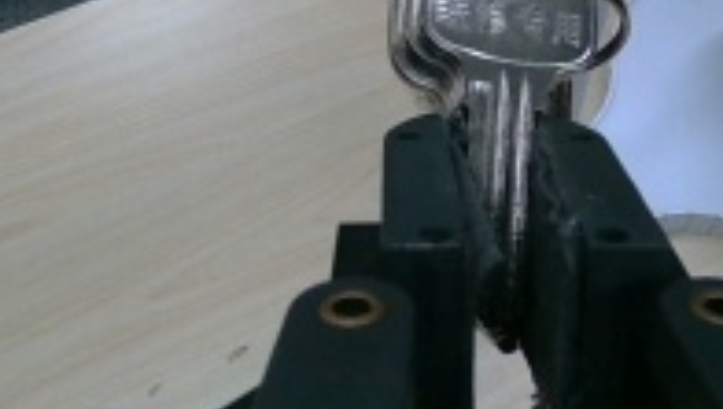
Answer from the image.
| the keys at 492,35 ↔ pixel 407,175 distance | 4.0 cm |
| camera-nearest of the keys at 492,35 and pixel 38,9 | the keys at 492,35 |
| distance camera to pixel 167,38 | 39.7 cm |
